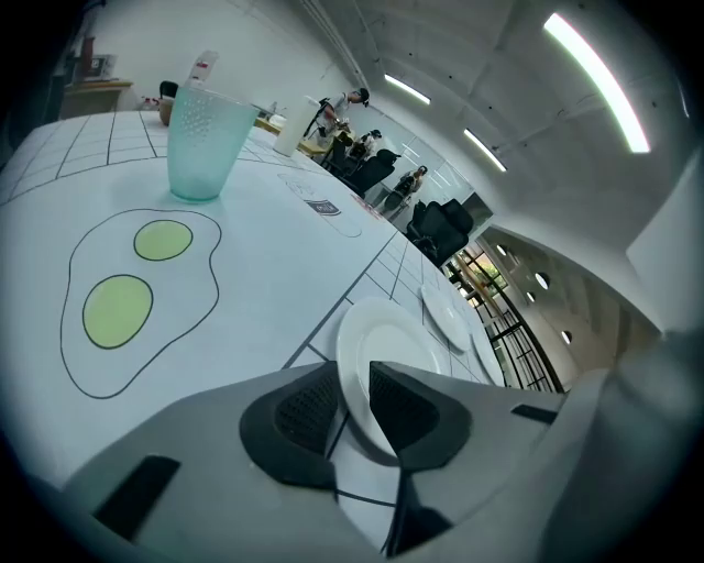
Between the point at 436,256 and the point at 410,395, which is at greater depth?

the point at 436,256

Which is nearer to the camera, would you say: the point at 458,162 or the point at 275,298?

the point at 275,298

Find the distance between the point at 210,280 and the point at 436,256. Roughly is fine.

around 1551 mm

